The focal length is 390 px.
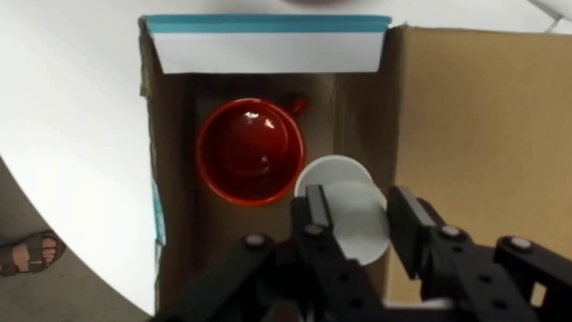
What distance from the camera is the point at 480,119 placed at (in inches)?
9.32

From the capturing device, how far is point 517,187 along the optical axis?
24.5 centimetres

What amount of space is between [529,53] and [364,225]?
15.5 cm

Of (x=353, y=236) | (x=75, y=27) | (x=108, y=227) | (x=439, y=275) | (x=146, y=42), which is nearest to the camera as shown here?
(x=439, y=275)

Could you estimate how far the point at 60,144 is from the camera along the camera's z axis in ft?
1.294

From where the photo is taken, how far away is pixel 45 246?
1.089 metres

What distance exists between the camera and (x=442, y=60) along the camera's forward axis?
23.0cm

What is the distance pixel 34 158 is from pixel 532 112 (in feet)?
1.420

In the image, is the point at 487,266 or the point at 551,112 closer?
the point at 487,266

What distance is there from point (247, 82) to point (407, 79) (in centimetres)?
19.4

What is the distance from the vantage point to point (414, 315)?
0.306 ft

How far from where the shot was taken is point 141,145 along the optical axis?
398 mm

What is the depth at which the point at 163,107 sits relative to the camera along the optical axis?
26.2cm

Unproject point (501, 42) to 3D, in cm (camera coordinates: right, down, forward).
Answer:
(12.4, -6.8, 22.9)

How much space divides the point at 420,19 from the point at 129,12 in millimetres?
278

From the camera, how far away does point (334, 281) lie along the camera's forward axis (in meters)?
0.096

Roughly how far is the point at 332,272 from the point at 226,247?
341 mm

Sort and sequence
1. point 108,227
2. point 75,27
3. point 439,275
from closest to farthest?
point 439,275 < point 75,27 < point 108,227

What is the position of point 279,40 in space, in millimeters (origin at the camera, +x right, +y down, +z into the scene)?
(-4, -71, 234)

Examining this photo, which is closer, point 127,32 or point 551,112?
point 551,112

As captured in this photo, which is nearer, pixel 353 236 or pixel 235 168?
pixel 353 236

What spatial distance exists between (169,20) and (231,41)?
3.7 centimetres

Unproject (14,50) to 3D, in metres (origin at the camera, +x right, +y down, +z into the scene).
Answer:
(-0.257, -0.105, 0.373)
